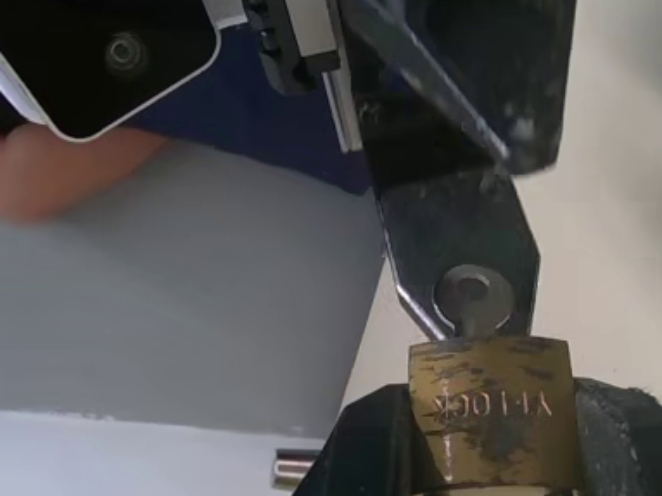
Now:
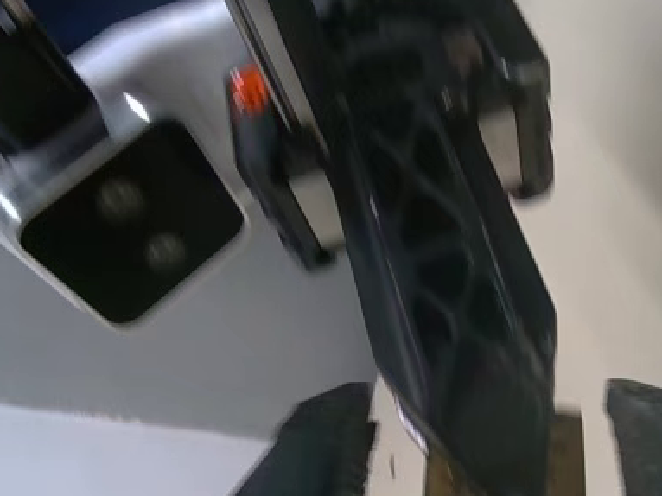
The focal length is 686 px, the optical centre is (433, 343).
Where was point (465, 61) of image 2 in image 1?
out of view
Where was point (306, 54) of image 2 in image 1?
out of view
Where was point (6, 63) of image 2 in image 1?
out of view
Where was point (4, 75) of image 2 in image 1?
out of view
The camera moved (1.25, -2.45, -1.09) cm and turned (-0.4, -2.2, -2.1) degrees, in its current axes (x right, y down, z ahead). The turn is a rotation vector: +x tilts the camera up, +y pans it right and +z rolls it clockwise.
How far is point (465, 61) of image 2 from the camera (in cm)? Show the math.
In image 1: out of view, so can't triangulate
Depth ≈ 11.9 cm
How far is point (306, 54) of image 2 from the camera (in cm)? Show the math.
In image 1: out of view, so can't triangulate
Depth ≈ 10.9 cm
